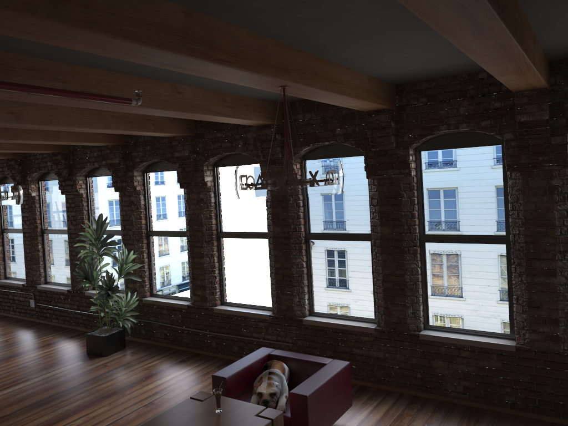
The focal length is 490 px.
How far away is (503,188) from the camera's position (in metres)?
4.99

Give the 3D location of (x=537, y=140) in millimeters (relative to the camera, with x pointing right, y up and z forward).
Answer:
(2345, 465, 4551)

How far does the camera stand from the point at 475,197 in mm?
5140

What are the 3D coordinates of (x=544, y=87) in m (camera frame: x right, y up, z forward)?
(2.31, 0.91, 4.35)

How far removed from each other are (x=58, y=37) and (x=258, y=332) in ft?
16.7

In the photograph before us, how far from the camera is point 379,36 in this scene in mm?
3410

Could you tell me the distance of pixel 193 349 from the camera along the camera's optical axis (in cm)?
718

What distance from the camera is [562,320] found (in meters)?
4.60

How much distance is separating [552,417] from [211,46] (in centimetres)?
460

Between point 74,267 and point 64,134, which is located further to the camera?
point 74,267

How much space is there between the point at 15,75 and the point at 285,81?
6.01 ft

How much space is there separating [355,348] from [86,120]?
13.2 ft

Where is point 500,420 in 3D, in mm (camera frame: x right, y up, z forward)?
(2088, -2221, 4737)

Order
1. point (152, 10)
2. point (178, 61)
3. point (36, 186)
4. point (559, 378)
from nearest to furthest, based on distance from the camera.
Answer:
1. point (152, 10)
2. point (178, 61)
3. point (559, 378)
4. point (36, 186)

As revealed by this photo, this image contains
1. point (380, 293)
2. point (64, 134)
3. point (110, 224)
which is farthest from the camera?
point (110, 224)

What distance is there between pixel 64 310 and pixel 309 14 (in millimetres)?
7961

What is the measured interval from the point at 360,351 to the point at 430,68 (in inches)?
128

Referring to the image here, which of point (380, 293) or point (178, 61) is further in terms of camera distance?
point (380, 293)

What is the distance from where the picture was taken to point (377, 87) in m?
4.87

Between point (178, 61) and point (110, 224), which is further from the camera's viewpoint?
point (110, 224)

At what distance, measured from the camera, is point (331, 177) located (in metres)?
3.37

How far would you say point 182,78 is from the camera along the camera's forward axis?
4.38 metres

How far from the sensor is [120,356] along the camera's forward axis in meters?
7.14
